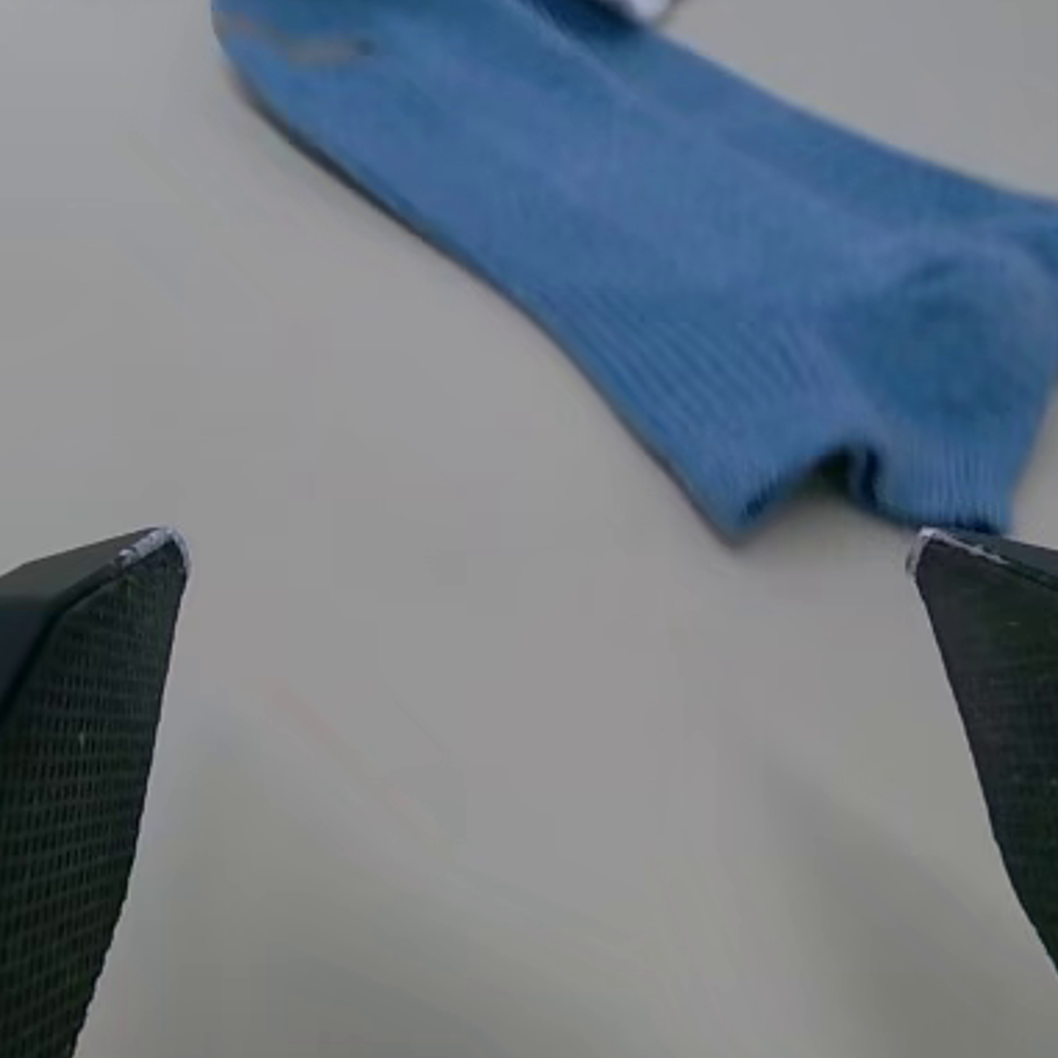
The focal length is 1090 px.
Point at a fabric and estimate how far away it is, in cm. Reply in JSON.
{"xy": [784, 295], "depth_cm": 22.0}
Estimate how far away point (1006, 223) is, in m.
0.238
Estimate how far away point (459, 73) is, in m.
0.286
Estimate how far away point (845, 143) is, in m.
0.281
